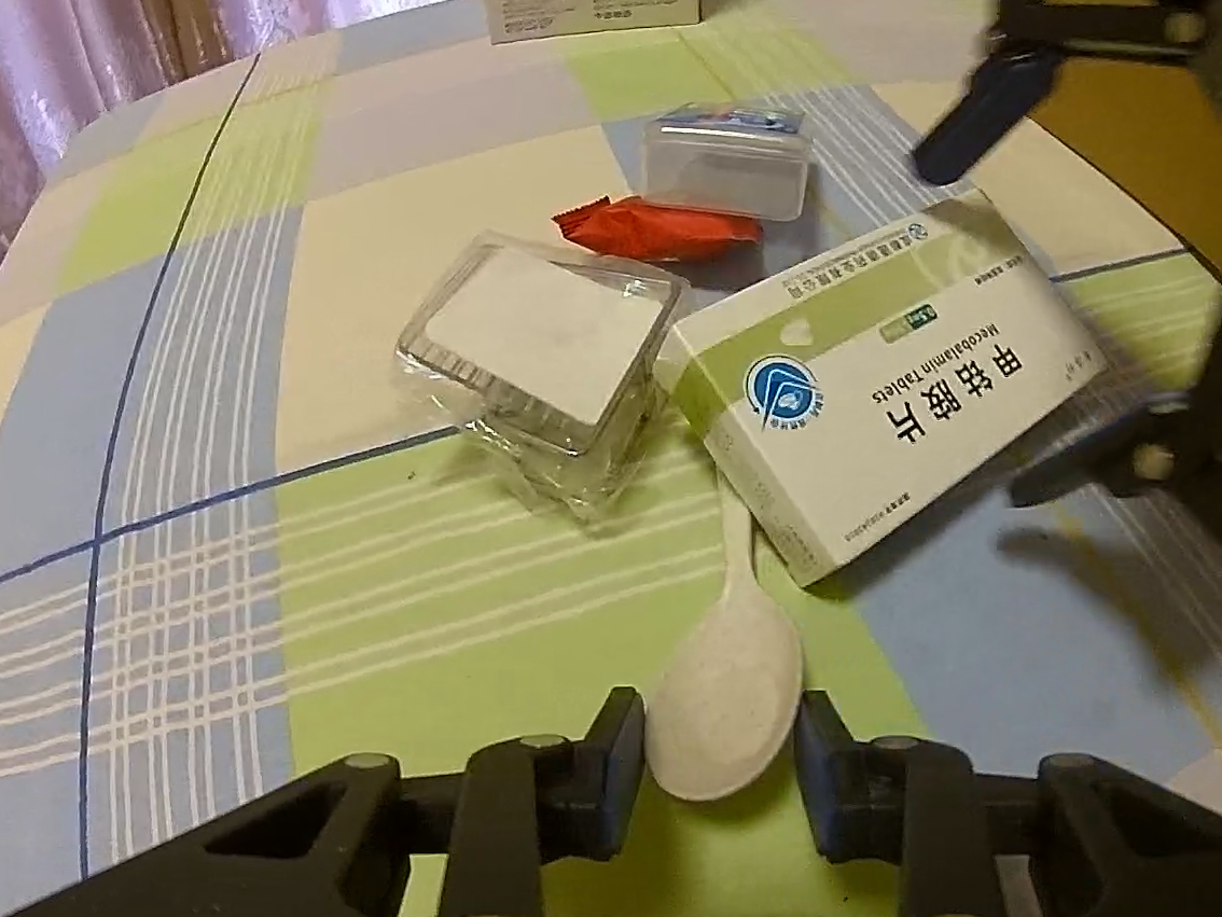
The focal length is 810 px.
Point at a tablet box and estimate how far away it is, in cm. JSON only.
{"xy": [890, 388], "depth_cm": 19.6}
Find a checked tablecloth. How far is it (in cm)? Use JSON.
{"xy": [200, 431], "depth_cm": 23.0}
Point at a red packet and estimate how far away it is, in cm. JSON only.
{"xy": [669, 232], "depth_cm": 25.1}
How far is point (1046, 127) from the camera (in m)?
0.35
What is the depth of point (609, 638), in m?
0.19
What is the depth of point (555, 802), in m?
0.10
